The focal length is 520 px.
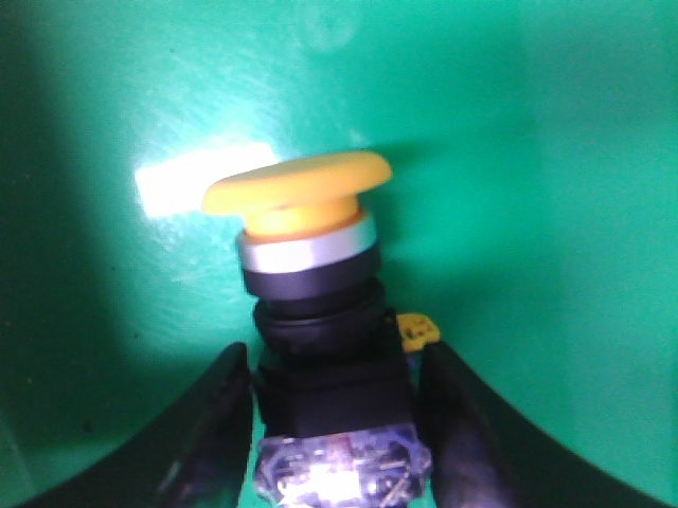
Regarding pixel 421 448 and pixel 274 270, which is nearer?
pixel 421 448

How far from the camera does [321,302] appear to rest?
102 millimetres

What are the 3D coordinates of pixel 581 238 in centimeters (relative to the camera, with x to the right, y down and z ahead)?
(6.2, -0.1, 13.2)

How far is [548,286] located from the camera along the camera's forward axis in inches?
5.27

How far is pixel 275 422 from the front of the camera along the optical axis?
81 mm

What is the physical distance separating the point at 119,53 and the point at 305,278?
0.076 m

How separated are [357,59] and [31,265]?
0.098 metres

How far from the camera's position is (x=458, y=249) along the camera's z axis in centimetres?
13.3

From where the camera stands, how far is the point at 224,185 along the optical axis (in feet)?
0.335

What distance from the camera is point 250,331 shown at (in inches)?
5.44

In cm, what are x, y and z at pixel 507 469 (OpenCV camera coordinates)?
(2.3, 3.0, 6.9)

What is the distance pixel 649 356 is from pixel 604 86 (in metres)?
0.070

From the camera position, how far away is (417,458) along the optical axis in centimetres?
7.2

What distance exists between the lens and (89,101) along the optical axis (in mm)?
129

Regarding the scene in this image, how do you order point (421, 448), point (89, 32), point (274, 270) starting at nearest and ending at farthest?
point (421, 448), point (274, 270), point (89, 32)

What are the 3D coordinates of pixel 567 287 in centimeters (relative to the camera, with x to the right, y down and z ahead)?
(5.9, 1.2, 13.4)

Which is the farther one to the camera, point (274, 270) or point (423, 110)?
point (423, 110)

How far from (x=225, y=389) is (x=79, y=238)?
6.6cm

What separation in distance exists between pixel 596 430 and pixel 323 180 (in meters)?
0.104

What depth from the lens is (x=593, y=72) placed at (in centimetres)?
12.6

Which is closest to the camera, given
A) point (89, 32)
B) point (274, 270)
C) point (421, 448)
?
point (421, 448)

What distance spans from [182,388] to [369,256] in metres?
0.070

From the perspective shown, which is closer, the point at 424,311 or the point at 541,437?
the point at 541,437
